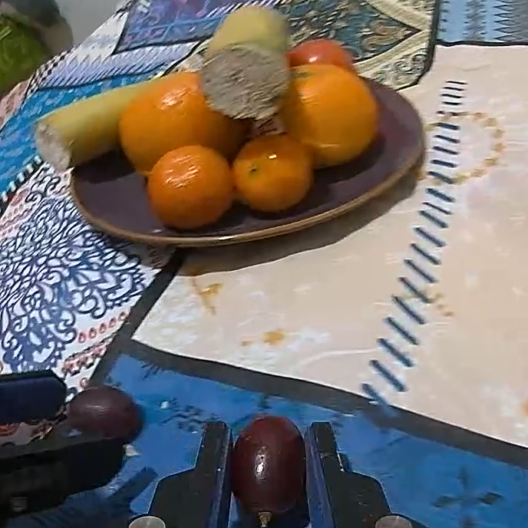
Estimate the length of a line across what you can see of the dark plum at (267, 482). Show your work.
Real size ≈ 2.9 cm
Endpoints: (267, 415), (267, 525)
Apparent size = 525 - 415 = 110 px
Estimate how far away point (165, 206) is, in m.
0.192
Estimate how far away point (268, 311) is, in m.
0.177
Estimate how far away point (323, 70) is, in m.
0.203
